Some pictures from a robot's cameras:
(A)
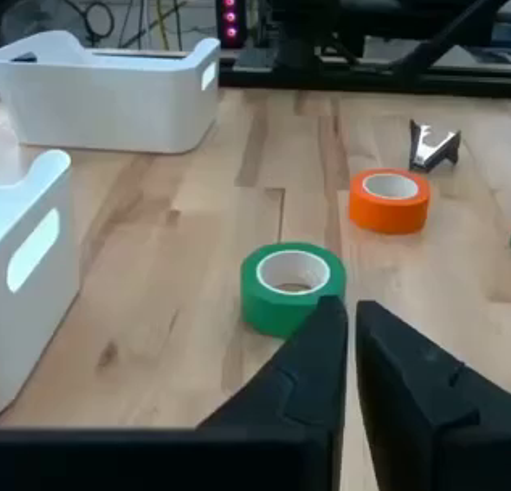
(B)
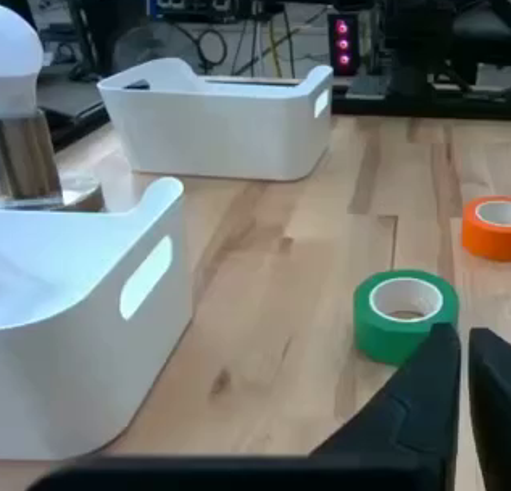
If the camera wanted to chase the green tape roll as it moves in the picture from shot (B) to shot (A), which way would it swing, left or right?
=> left
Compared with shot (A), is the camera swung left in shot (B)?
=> yes
